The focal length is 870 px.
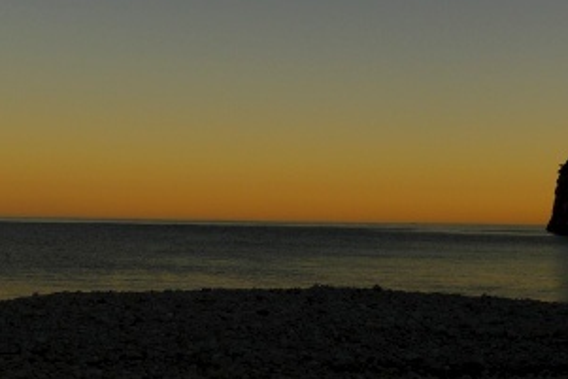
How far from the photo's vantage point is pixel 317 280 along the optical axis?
226 feet

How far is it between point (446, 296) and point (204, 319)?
8.19 metres

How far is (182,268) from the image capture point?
261 ft

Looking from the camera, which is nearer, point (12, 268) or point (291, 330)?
point (291, 330)

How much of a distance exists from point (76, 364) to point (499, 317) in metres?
11.4

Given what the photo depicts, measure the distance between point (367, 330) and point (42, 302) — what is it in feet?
30.4

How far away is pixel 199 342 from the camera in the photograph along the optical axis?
19.3 metres

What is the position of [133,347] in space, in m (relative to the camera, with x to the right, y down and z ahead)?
(-3.26, 3.41, 18.81)

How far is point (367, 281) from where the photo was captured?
66.5 m

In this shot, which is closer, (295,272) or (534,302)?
(534,302)

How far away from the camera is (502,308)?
24.8 m

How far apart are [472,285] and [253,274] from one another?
19.0 meters

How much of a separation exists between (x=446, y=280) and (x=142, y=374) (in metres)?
56.6

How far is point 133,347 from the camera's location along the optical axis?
18809mm

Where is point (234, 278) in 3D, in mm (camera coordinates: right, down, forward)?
(-3922, 7005, 69353)

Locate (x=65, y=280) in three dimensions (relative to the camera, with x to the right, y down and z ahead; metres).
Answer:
(-15.63, 6.48, 61.81)

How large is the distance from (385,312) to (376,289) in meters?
3.60

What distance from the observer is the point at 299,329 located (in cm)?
2083

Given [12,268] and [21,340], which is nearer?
[21,340]

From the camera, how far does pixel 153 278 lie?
66.6 metres

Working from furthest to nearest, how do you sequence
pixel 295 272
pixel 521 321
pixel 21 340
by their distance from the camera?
pixel 295 272
pixel 521 321
pixel 21 340

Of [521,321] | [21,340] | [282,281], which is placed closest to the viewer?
[21,340]

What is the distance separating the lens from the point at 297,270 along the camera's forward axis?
80.7 meters
